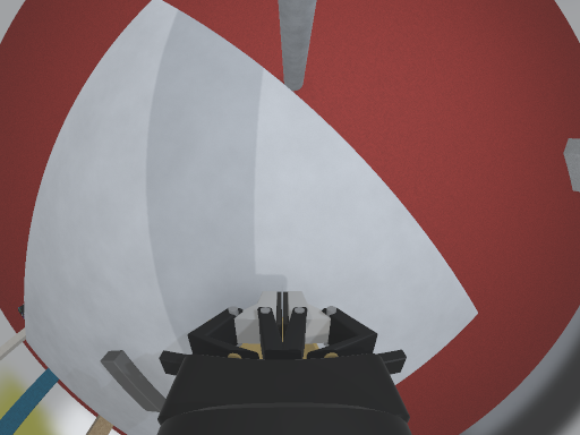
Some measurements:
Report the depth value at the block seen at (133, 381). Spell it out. Twenty-one centimetres.
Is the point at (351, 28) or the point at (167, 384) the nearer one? The point at (167, 384).
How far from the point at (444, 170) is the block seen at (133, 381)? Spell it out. One hundred forty-four centimetres.
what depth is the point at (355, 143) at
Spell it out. One hundred five centimetres.
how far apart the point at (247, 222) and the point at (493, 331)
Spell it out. Two hundred thirty-seven centimetres.
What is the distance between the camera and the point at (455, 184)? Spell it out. One hundred eight centimetres.
